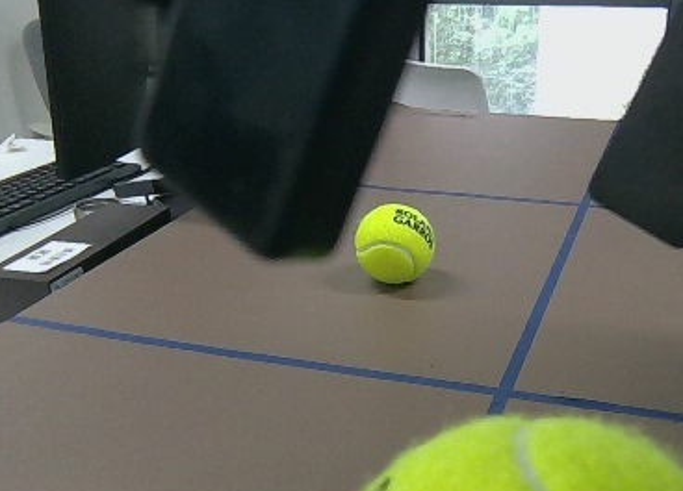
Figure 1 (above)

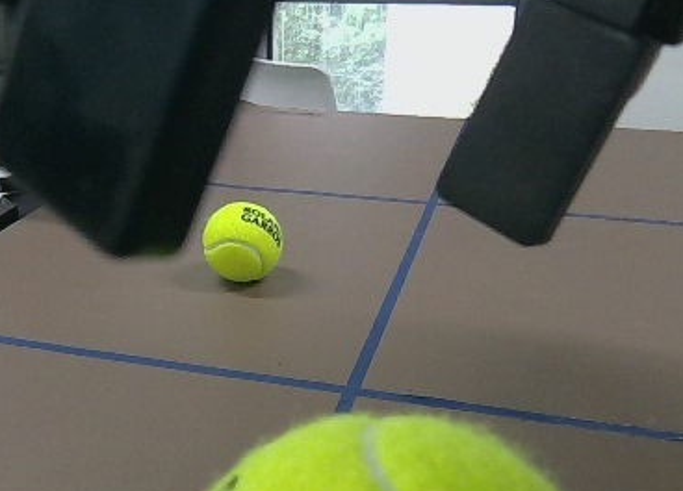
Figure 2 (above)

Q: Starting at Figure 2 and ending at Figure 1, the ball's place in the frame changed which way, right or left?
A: Right
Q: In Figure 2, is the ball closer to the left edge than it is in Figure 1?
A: Yes
